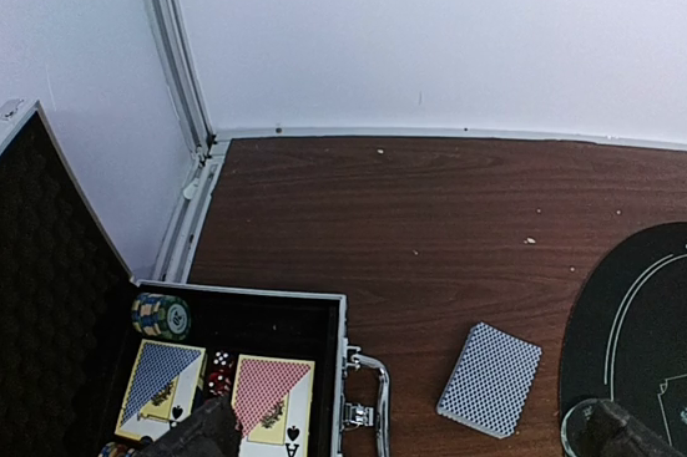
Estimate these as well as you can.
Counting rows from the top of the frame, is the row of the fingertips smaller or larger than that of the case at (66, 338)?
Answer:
larger
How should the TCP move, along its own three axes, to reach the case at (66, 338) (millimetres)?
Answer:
265 left, 101 down and 114 forward
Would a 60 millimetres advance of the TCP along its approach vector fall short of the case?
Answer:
yes
